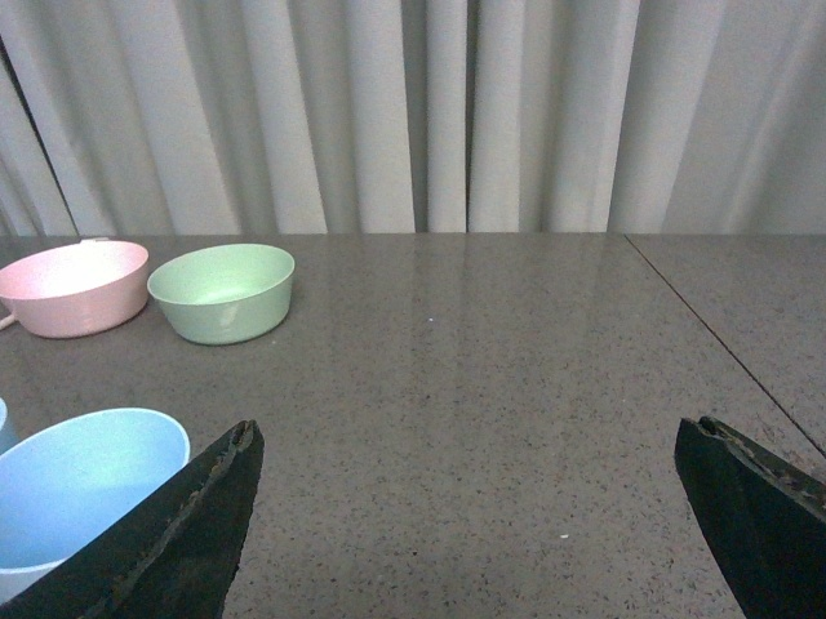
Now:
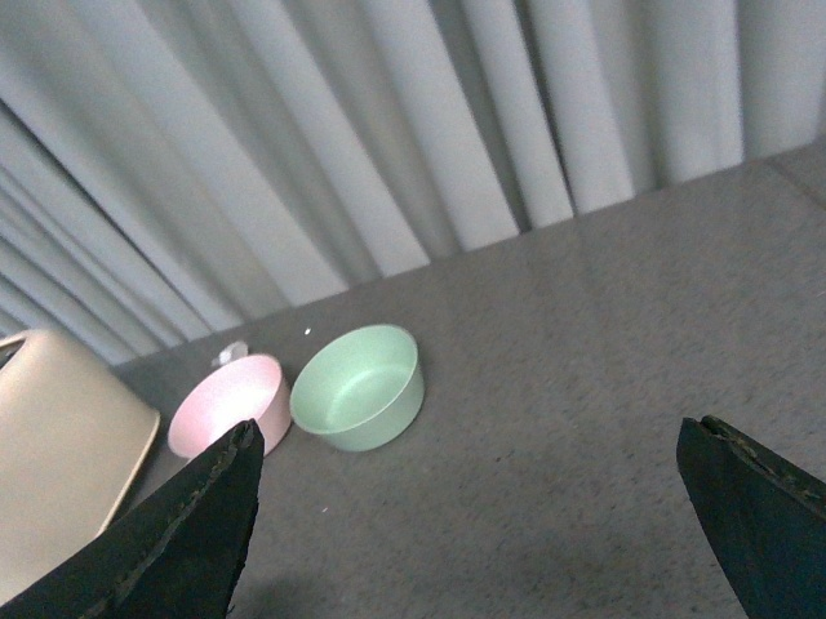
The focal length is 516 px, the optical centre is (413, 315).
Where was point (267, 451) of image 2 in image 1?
[102, 327]
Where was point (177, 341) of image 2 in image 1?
[30, 231]
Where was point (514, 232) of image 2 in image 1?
[411, 229]
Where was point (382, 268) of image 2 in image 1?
[280, 225]
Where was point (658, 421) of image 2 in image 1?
[491, 368]
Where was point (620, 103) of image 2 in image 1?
[526, 146]
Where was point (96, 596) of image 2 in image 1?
on the gripper
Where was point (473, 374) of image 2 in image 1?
[338, 312]
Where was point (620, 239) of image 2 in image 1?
[498, 253]
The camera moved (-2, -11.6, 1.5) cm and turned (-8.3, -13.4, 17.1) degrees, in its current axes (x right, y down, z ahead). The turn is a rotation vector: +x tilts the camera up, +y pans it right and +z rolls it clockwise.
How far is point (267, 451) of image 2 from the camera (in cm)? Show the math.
Same point in image 1: (102, 327)
Lens distortion: small
With the camera's turn undone = (102, 327) rotated by (8.3, 13.4, -17.1) degrees = (253, 320)
Disparity in y = 320 − 451 = -131 px
Pixels from centre = 320 − 315 = 5 px
Depth = (focal length × move down − pixels from centre × move ahead) / disparity = (516 × (-11.6) − 5 × 1.5) / (-131) = (-5985.6 − 7.5) / (-131) = -5993.1 / (-131) = 45.7 cm
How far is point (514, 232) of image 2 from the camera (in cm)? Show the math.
Same point in image 1: (411, 229)
Lens distortion: small
With the camera's turn undone = (411, 229) rotated by (8.3, 13.4, -17.1) degrees = (496, 134)
Disparity in y = 134 − 232 = -98 px
Pixels from centre = 134 − 315 = -181 px
Depth = (focal length × move down − pixels from centre × move ahead) / disparity = (516 × (-11.6) − (-181) × 1.5) / (-98) = (-5985.6 − (-271.5)) / (-98) = -5714.1 / (-98) = 58.3 cm
